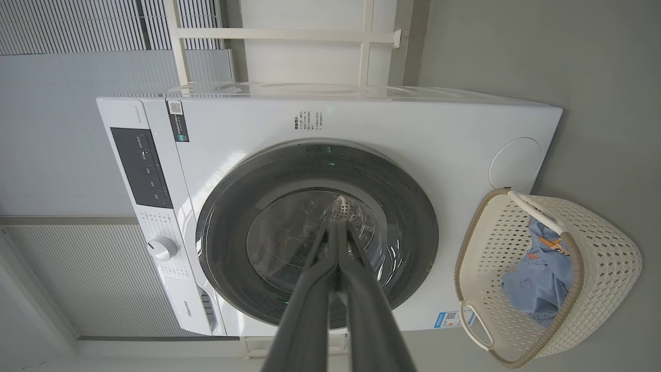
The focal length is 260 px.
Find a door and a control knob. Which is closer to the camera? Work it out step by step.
Door: pixel (413, 222), depth ≈ 45.8 cm
Control knob: pixel (162, 248), depth ≈ 51.5 cm
Depths: 45.8 < 51.5
Closer to the camera: door
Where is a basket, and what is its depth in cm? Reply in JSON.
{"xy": [609, 258], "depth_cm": 30.6}
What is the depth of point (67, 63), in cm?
107.4
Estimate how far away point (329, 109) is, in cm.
39.8
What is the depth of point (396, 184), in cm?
42.1
